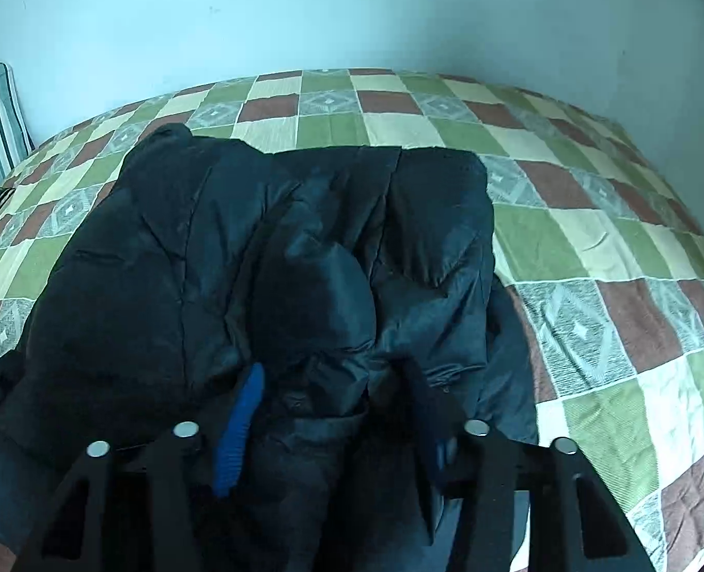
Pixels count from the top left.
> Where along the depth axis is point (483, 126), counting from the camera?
16.7 inches
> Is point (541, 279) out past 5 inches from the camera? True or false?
true
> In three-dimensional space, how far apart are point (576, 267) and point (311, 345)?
10.6 inches
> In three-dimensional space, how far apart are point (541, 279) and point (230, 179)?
10.0 inches
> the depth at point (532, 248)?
10.5 inches
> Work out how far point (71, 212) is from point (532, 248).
21.2 inches
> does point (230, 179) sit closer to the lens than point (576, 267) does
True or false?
true
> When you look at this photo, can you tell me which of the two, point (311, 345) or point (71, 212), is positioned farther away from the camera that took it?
point (71, 212)
